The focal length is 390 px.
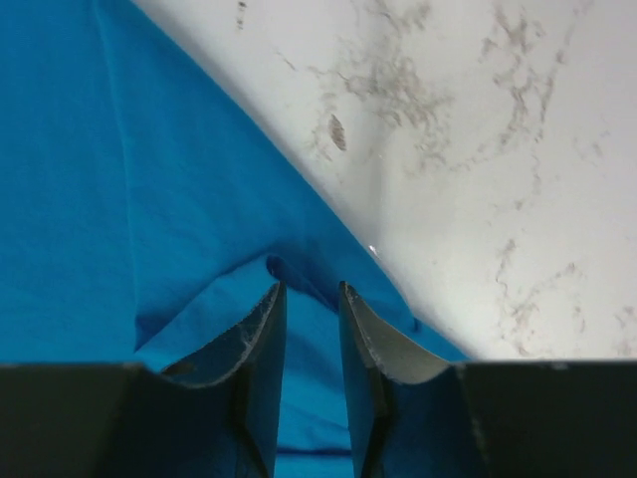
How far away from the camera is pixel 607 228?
16.7 centimetres

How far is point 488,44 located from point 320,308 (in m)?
0.127

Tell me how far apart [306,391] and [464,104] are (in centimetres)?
15.4

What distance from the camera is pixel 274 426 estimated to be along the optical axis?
107mm

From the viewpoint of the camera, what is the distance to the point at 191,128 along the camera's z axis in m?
0.156

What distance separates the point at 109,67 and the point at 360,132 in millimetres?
100

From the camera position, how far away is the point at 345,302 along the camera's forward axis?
0.125 m

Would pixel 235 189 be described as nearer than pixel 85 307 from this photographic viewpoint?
Yes

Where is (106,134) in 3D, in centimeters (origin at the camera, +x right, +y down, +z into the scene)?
(-8.6, -4.3, 15.9)

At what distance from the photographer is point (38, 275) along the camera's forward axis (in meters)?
0.186

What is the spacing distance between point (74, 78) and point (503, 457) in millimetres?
181

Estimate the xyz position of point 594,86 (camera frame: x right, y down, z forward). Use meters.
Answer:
(0.105, -0.058, 0.145)

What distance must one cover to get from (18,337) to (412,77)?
22.8 cm

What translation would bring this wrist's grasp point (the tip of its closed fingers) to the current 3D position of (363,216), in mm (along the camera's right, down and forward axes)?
(22, -31, 20)

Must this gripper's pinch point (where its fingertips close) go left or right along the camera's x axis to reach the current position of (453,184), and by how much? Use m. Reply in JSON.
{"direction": "right", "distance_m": 0.059}

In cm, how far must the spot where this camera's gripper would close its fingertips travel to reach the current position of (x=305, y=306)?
3.6

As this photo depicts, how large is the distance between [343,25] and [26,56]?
12.2 centimetres

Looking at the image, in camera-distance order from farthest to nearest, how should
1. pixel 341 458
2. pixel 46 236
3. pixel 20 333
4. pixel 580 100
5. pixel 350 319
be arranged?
1. pixel 341 458
2. pixel 20 333
3. pixel 46 236
4. pixel 580 100
5. pixel 350 319

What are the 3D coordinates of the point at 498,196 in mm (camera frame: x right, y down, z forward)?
(77, -18, 164)

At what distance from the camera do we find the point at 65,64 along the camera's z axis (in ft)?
0.487

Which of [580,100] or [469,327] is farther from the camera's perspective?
[469,327]

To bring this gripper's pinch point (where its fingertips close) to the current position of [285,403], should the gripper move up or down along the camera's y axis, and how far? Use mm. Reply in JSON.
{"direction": "down", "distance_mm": 68}

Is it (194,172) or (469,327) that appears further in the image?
(469,327)

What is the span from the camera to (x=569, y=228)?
0.551 ft

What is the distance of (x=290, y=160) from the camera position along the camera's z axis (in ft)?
0.527

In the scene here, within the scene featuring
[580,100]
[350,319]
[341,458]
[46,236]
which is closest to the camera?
[350,319]

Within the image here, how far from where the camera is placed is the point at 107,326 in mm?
196
